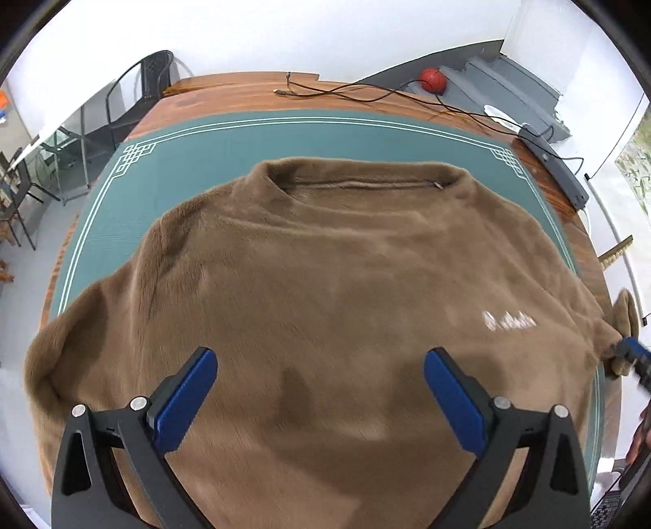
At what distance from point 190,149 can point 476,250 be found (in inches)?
14.80

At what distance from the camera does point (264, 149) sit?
279mm

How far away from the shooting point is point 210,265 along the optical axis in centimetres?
19.1

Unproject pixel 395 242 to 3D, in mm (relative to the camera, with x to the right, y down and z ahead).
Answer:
(64, -30, 206)

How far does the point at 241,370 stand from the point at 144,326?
0.297 ft

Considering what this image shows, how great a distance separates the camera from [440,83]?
3.822 feet

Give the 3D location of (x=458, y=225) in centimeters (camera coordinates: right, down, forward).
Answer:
(14.1, -5.4, 22.4)

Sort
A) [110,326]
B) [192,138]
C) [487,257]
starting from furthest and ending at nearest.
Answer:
[192,138]
[487,257]
[110,326]

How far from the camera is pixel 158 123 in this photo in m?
0.322

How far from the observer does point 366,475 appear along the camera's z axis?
0.132 m

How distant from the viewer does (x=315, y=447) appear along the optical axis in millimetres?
140

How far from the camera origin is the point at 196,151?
27.8 cm

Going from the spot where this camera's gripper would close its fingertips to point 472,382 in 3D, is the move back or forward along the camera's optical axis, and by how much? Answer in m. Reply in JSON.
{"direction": "back", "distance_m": 0.054}

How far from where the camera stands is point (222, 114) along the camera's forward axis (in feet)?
1.053

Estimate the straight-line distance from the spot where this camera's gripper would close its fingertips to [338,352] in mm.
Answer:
45

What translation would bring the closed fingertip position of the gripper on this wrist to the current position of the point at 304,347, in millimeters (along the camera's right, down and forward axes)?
(-11, 14, 39)

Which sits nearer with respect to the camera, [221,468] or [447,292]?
[221,468]

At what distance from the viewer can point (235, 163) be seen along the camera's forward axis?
0.267m

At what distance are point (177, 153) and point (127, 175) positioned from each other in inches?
3.36

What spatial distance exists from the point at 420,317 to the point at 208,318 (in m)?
0.162

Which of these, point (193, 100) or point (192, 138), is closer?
point (192, 138)

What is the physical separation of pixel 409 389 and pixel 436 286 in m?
0.087

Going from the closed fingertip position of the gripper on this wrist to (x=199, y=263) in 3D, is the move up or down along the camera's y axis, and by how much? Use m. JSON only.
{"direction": "up", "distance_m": 0.047}

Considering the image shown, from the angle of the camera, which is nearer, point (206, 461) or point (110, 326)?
point (206, 461)

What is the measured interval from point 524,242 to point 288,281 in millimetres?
265

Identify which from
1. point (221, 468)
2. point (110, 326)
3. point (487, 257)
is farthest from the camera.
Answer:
point (487, 257)

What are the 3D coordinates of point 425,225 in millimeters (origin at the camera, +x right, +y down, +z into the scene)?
(100, -50, 219)
